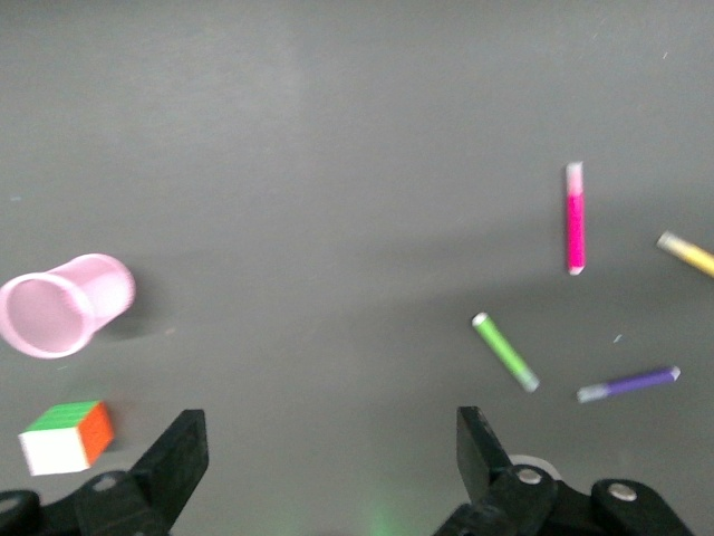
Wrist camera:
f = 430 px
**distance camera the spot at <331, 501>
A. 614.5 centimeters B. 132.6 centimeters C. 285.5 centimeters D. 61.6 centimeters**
D

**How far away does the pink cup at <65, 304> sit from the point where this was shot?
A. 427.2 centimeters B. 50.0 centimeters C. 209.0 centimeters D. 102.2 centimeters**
B

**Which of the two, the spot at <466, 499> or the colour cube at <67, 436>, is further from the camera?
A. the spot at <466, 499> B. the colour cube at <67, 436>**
A

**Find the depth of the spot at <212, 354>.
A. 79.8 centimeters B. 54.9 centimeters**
B

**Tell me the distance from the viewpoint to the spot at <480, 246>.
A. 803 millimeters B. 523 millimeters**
B

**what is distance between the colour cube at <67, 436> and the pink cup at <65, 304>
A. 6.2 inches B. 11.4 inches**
A

